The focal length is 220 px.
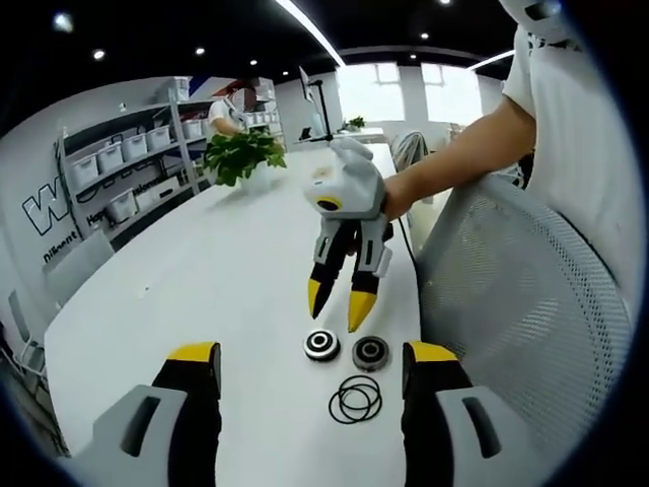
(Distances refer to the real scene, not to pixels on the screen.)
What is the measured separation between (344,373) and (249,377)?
0.115 m

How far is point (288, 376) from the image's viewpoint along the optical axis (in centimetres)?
21.8

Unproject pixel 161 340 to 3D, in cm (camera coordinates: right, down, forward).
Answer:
(-27.4, 16.1, 27.2)

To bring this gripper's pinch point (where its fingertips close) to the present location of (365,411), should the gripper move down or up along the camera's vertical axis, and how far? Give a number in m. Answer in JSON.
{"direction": "down", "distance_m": 0.109}

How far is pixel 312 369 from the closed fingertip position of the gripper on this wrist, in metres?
0.137

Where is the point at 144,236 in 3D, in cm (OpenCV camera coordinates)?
(-82.9, -5.1, 76.6)

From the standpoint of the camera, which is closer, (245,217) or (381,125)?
(245,217)

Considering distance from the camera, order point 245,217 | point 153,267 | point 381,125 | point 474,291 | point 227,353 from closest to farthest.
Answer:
point 474,291 < point 227,353 < point 153,267 < point 245,217 < point 381,125

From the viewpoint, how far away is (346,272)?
0.363 metres

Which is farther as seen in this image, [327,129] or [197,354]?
[327,129]

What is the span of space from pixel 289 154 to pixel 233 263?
66.28 inches

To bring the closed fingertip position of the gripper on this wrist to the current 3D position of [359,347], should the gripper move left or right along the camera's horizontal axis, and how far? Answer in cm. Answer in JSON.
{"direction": "right", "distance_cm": 4.2}

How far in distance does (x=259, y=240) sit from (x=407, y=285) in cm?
35.6

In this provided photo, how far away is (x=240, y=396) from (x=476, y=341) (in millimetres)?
274

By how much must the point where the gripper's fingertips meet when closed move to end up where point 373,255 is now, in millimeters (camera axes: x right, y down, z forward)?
(54, -51, 107)

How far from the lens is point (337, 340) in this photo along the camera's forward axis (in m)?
0.236

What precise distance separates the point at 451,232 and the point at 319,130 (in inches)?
82.81

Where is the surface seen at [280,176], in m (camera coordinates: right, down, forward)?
(-0.213, -0.388, 1.107)

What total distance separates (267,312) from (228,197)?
2.612ft

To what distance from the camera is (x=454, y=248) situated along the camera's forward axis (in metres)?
0.267

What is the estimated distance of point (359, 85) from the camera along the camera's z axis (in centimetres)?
418.8

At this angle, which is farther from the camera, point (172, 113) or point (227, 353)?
point (172, 113)

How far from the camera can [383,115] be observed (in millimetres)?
4433

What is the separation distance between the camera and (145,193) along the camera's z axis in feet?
5.769

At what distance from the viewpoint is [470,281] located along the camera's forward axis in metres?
0.217

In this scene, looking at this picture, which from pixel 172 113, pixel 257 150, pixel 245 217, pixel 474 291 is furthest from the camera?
pixel 172 113

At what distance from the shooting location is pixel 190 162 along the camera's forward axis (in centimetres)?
208.3
